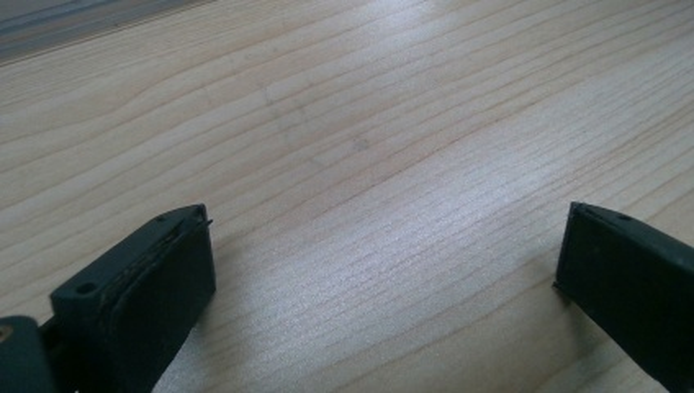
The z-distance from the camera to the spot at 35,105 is 125 millimeters.
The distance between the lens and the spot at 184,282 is 74 millimeters.
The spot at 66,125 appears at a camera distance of 121 millimeters.
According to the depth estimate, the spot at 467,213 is 105 millimeters from the camera.
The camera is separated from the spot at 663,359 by 60 millimeters.
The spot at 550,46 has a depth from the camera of 135 millimeters.
